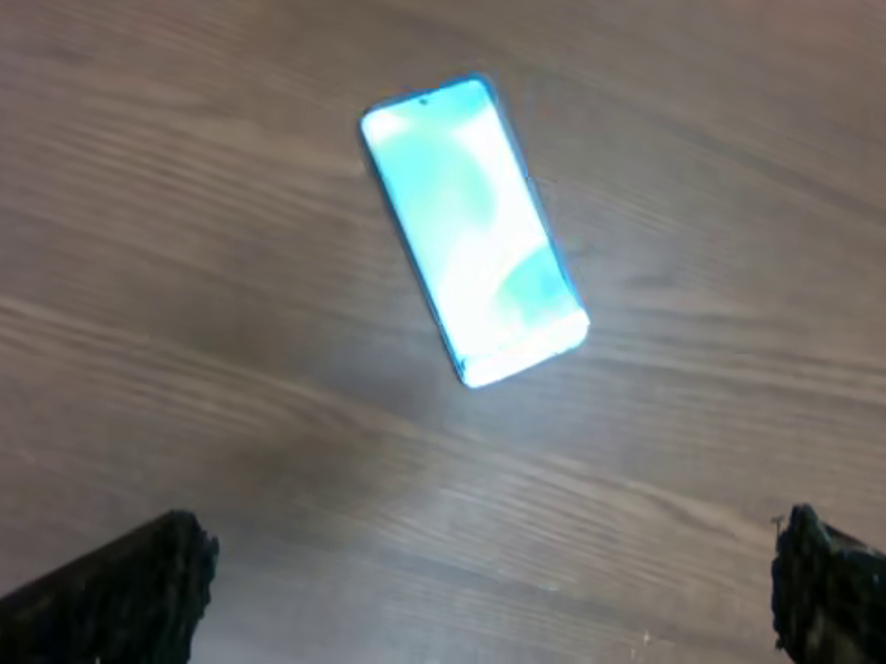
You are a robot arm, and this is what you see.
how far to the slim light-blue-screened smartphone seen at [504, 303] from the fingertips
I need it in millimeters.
237
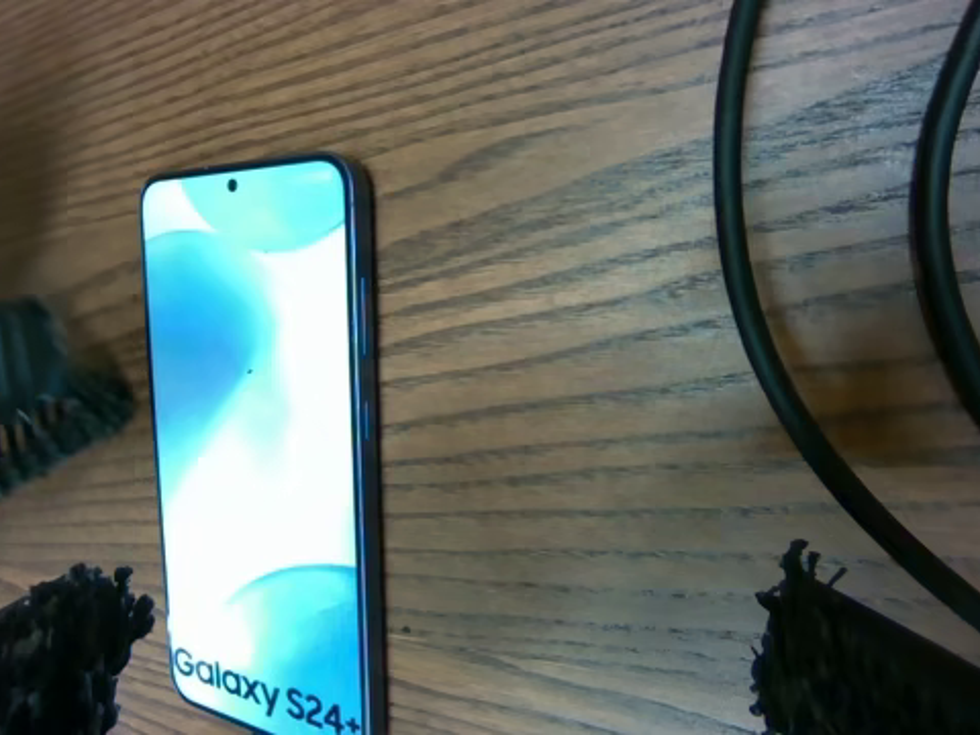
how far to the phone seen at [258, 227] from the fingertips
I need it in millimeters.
112
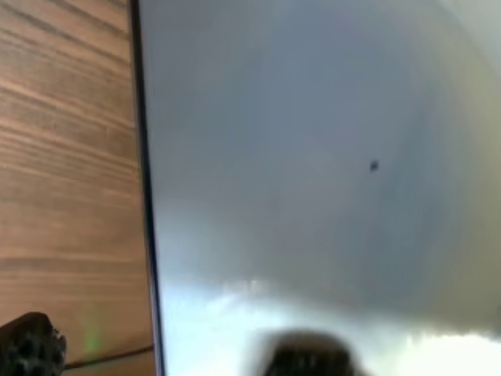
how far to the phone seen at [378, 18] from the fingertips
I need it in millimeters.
60
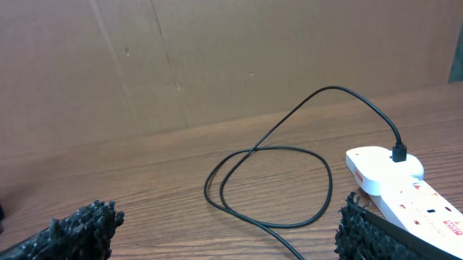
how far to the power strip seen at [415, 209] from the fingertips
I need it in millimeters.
266
